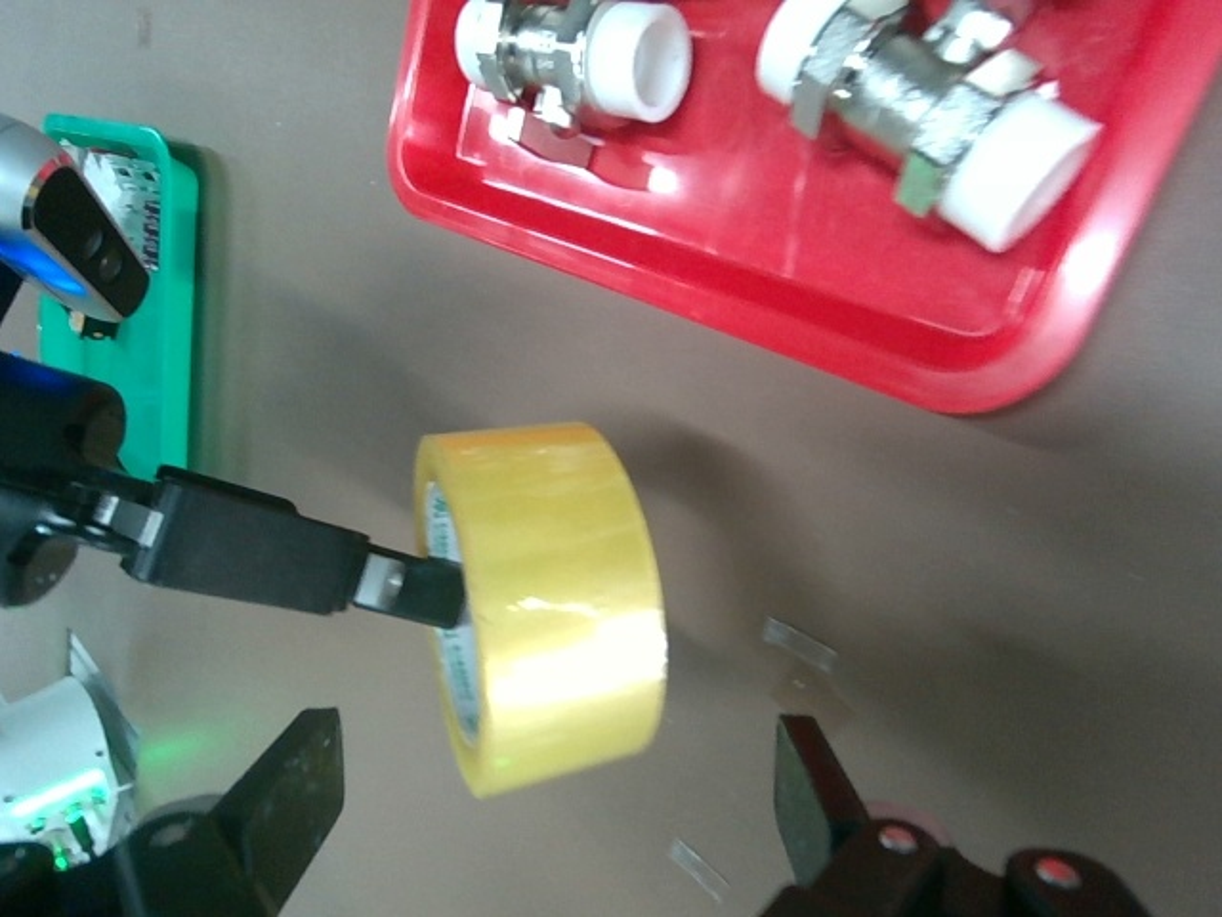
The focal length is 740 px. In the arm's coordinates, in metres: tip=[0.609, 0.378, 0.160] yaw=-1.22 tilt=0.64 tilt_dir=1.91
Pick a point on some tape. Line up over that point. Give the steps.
Tape: at (554, 660)
Spot straight below the gripper: (828, 571)
Gap right in the picture ≈ -0.027 m
Gap up in the picture ≈ 0.002 m
Picture right, in the arm's axes = (cos(yaw), sin(yaw)) = (cos(-1.22), sin(-1.22)) = (0.344, -0.939)
Picture up, in the arm's axes = (-sin(yaw), cos(yaw)) = (0.939, 0.344)
Move = gap right × picture right + gap up × picture up = -0.027 × (0.344, -0.939) + 0.002 × (0.939, 0.344) = (-0.007, 0.026) m
New position = tip + move = (0.609, 0.378) + (-0.007, 0.026) = (0.602, 0.404) m
Length of the move = √((-0.007)² + 0.026²) = 0.027 m
Lined up before the move (within 0.02 m)? 0.027 ≥ 0.02, so no
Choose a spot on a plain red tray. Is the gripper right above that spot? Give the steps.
Plain red tray: at (770, 237)
Spot straight below the gripper: (828, 571)
Gap right in the picture ≈ -0.025 m
Gap up in the picture ≈ 0.133 m
Picture right, in the arm's axes = (cos(yaw), sin(yaw)) = (cos(-1.22), sin(-1.22)) = (0.344, -0.939)
Picture up, in the arm's axes = (-sin(yaw), cos(yaw)) = (0.939, 0.344)
Move = gap right × picture right + gap up × picture up = -0.025 × (0.344, -0.939) + 0.133 × (0.939, 0.344) = (0.116, 0.069) m
New position = tip + move = (0.609, 0.378) + (0.116, 0.069) = (0.725, 0.447) m
Length of the move = √(0.116² + 0.069²) = 0.135 m
Lined up (within 0.02 m)? 0.135 ≥ 0.02, so no
